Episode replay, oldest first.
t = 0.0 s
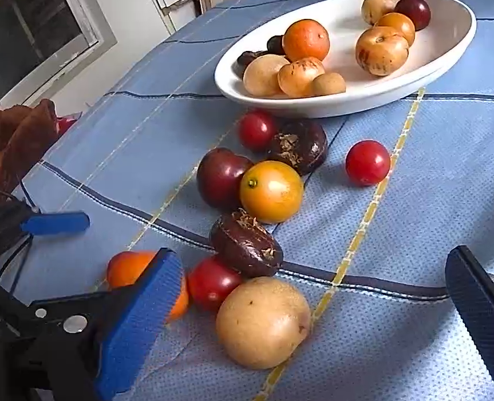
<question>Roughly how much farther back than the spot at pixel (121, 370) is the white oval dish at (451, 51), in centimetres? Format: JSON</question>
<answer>{"result_cm": 12.2}</answer>
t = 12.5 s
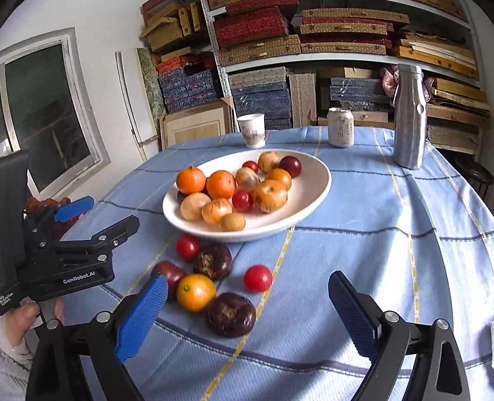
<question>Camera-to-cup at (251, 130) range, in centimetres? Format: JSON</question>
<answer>{"result_cm": 51.5}</answer>
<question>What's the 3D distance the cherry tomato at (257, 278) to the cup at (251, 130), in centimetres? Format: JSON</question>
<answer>{"result_cm": 41.8}</answer>
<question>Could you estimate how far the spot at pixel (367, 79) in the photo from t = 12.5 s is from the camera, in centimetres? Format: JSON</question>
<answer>{"result_cm": 96.0}</answer>
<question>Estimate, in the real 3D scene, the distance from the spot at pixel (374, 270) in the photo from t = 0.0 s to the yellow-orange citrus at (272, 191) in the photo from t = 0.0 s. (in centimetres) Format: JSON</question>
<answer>{"result_cm": 7.1}</answer>
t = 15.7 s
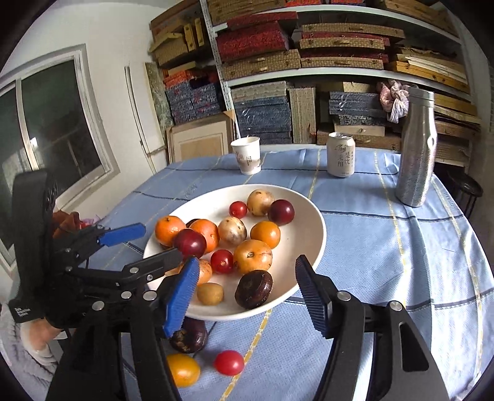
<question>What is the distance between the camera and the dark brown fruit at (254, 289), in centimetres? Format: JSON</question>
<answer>{"result_cm": 16.7}</answer>
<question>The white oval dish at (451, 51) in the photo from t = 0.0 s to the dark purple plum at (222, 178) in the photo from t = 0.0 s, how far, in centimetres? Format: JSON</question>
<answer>{"result_cm": 18.2}</answer>
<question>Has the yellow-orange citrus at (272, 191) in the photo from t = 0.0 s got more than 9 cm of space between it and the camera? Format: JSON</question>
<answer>{"result": true}</answer>
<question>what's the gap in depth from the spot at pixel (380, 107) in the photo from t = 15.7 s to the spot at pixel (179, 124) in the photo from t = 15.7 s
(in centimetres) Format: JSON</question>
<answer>{"result_cm": 58.7}</answer>
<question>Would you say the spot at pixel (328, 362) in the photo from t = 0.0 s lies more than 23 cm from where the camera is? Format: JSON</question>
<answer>{"result": false}</answer>
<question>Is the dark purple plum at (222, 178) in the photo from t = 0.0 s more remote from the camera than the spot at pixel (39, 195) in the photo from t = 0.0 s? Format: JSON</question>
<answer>{"result": false}</answer>
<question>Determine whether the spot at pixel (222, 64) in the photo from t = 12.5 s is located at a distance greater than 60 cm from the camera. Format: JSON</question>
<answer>{"result": true}</answer>
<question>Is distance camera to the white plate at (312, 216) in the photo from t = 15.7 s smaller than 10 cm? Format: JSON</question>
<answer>{"result": false}</answer>
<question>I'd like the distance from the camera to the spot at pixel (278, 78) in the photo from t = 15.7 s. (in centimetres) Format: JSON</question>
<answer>{"result_cm": 104.7}</answer>
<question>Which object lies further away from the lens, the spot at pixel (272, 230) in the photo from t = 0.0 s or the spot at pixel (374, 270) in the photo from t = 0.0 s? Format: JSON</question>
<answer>{"result": "spot at pixel (272, 230) in the photo from t = 0.0 s"}</answer>
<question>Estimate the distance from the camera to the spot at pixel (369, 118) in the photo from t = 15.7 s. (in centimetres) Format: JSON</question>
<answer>{"result_cm": 91.8}</answer>
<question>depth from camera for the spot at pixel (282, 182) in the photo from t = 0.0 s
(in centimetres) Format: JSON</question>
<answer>{"result_cm": 19.8}</answer>
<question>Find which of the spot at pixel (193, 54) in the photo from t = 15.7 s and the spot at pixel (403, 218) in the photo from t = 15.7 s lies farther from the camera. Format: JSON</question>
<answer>{"result": "spot at pixel (193, 54) in the photo from t = 15.7 s"}</answer>
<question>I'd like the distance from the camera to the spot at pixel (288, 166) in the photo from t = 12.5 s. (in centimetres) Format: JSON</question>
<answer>{"result_cm": 33.2}</answer>
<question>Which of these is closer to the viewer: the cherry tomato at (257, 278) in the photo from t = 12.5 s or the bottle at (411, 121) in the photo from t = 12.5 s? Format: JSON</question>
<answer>{"result": "cherry tomato"}</answer>
